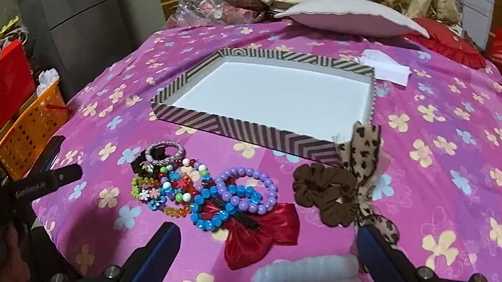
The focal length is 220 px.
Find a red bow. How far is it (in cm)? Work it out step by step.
Pixel: (247, 247)
Opposite edges: (224, 246), (299, 224)
Apparent size = √((299 − 224)² + (246 − 224)²) = 78 px
Real size ≈ 7.2 cm
Distance = focal length × real size ÷ apparent size = 220 × 7.2 ÷ 78 = 20.3 cm
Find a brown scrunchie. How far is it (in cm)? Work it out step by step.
Pixel: (319, 186)
Opposite edges: (325, 167), (325, 224)
Apparent size = 224 − 167 = 57 px
Real size ≈ 5.5 cm
Distance = focal length × real size ÷ apparent size = 220 × 5.5 ÷ 57 = 21.2 cm
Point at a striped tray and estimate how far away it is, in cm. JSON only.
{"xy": [307, 147], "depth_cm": 24.6}
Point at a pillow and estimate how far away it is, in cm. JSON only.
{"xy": [353, 16], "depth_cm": 46.3}
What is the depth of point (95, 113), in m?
0.399
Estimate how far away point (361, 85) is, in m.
0.365
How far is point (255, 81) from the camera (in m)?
0.397
